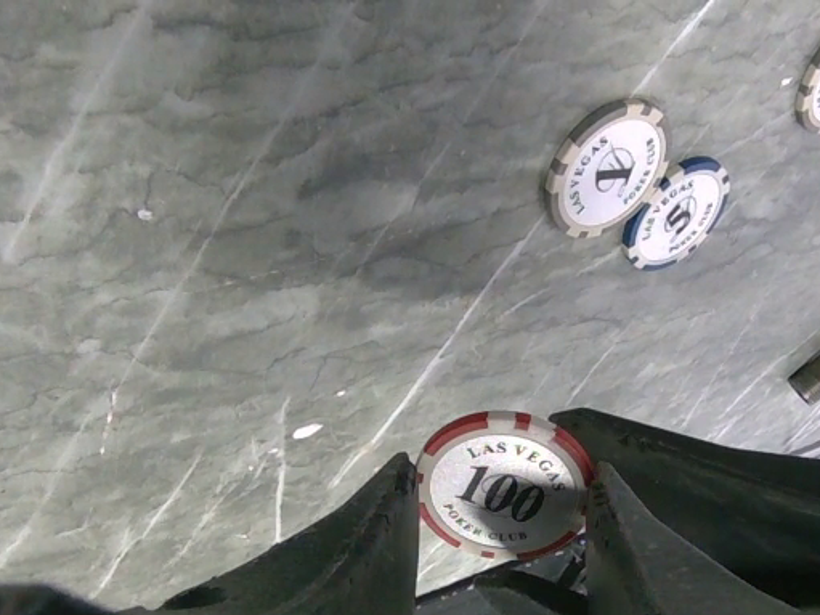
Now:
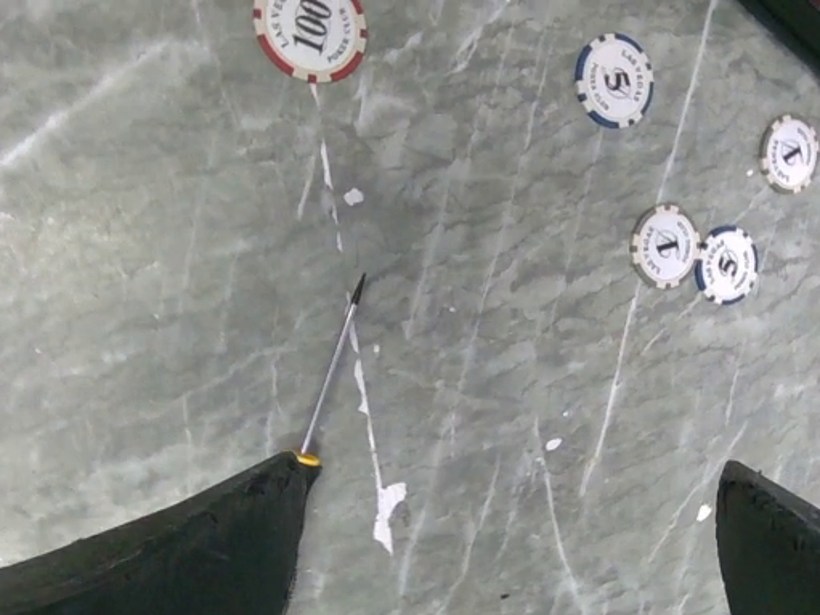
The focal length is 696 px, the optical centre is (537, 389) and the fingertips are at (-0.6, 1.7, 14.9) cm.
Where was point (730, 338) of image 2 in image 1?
[626, 308]
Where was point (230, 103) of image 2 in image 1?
out of view
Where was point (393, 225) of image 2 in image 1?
out of view
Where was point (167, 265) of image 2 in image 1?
out of view
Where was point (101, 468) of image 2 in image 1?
out of view
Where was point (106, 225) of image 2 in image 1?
out of view
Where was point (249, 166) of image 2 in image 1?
out of view
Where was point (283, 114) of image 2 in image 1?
out of view
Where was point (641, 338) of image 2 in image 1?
[506, 298]
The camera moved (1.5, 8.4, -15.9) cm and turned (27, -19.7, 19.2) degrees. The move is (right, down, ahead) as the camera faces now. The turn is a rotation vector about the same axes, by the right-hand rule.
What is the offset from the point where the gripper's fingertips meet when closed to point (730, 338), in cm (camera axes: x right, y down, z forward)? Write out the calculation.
Same point in image 1: (626, 308)
Lens distortion: small
Without the rotation = (626, 308) rotated by (-27, 19.7, -19.2) degrees = (925, 578)
Parallax in y = 578 − 338 = 240 px
Pixels from centre = 578 − 389 = 189 px
Depth = (focal length × move down − pixels from centre × move ahead) ÷ parallax = (696 × 8.4 − 189 × (-15.9)) ÷ 240 = (5846.4 − (-3005.1)) ÷ 240 = 8851.5 ÷ 240 = 36.9 cm
Right of the camera = (x − centre x) × depth ÷ focal length = (730 − 537) × 36.9 ÷ 696 = 10.2 cm
Down from the camera = (y − centre y) × depth ÷ focal length = (338 − 389) × 36.9 ÷ 696 = -2.7 cm
From the fingertips = (right, down, depth) − fingertips = (10.2, -2.7, 36.9) − (-0.6, 1.7, 14.9) = (10.8, -4.4, 22.0) cm
Would closing now pinch that exact spot? no
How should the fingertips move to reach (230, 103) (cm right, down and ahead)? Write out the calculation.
Same point in image 1: out of view, so can't triangulate
Depth by eye ≈ 24.8 cm
Right of the camera ≈ -11.1 cm
Down from the camera ≈ -10.3 cm
From the fingertips = (right, down, depth) − fingertips = (-11.1, -10.3, 24.8) − (-0.6, 1.7, 14.9) = (-10.5, -12.0, 9.9) cm
Would closing now pinch that exact spot? no
